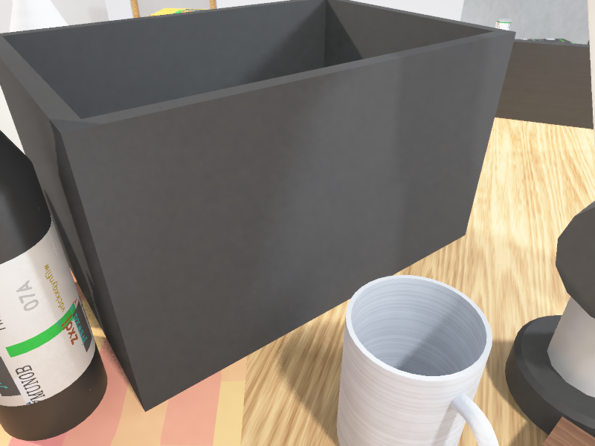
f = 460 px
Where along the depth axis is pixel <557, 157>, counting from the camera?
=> ~70.0 cm.
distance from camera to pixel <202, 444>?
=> ~32.1 cm.
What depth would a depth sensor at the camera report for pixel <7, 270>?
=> ~25.2 cm.
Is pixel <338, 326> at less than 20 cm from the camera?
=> No.
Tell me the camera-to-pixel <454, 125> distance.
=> ~41.6 cm.
